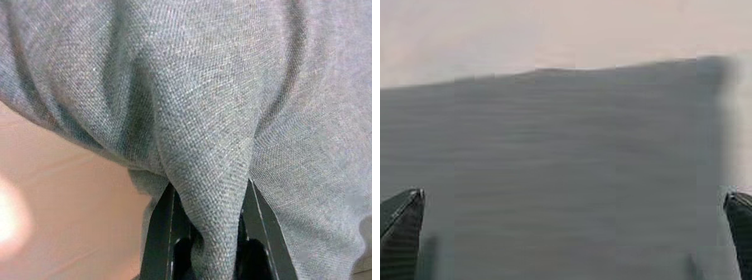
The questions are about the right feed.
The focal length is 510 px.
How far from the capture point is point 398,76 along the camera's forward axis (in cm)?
40.5

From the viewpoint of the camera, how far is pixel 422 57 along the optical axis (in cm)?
42.4

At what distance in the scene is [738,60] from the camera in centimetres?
33.3

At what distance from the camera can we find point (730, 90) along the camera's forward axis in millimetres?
307
